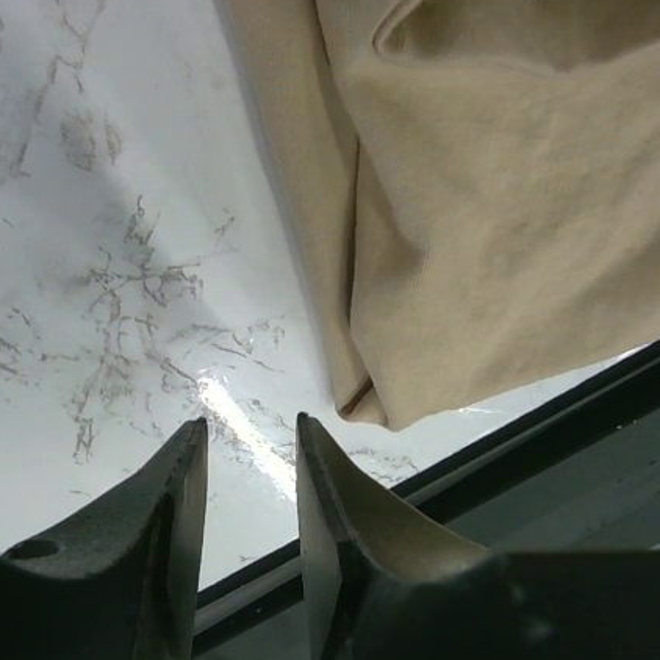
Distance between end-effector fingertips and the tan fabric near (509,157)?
~9.6 cm

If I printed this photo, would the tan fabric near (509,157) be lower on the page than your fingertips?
no

